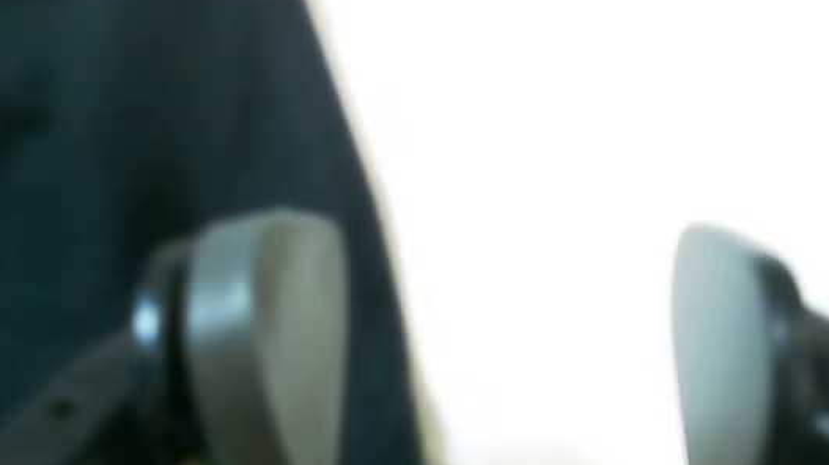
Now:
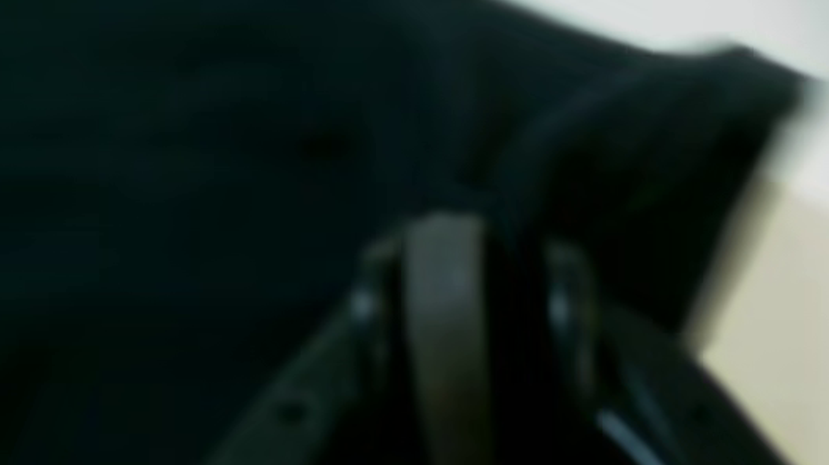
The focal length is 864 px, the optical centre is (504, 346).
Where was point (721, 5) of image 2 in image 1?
out of view
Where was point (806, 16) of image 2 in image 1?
out of view
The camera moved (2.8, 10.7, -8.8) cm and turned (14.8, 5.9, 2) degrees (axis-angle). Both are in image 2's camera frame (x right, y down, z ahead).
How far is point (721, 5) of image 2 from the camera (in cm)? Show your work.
Match in image 1: out of view, so can't triangulate
Estimated depth ≈ 28.0 cm
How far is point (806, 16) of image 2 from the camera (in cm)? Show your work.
Match in image 1: out of view, so can't triangulate
Estimated depth ≈ 28.2 cm
